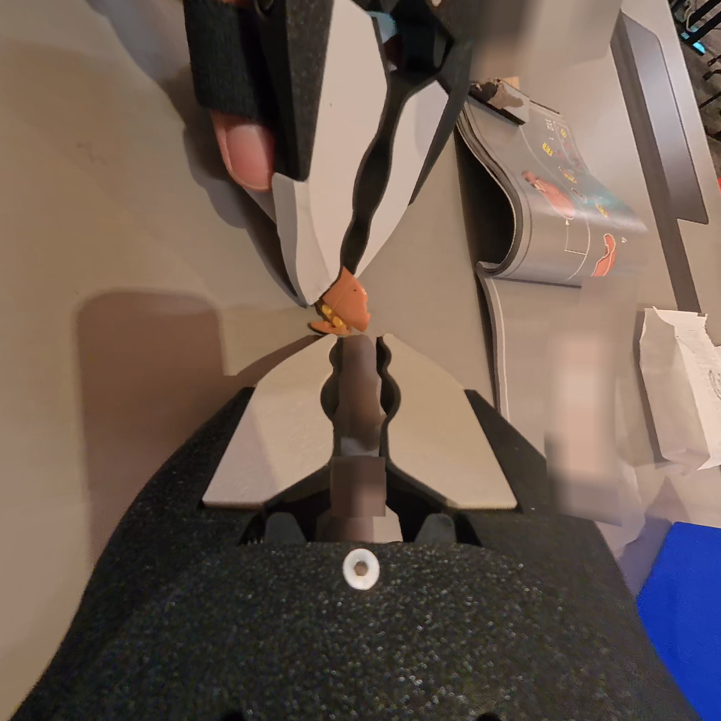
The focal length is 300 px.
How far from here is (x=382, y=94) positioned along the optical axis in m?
0.093

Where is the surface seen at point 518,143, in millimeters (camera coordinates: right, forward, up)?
(114, 218, 156)

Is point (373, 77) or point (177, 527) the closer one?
point (177, 527)

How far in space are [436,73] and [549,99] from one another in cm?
24.6

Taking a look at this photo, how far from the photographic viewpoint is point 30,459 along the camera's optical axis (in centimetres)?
10.1

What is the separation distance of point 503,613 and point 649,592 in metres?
0.268

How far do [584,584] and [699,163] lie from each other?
22.61 inches

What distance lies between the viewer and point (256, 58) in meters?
0.083

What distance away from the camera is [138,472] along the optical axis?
4.42 inches

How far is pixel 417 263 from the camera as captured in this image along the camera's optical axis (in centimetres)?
17.9

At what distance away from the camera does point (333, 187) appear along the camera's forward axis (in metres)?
0.100

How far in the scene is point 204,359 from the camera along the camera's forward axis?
5.00 inches

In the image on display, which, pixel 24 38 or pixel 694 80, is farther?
pixel 694 80

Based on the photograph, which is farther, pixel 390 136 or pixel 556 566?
pixel 390 136

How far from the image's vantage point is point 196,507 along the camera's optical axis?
0.203ft

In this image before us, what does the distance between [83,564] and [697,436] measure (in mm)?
357

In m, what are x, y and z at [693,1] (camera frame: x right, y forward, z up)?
(3.258, 2.964, 3.516)
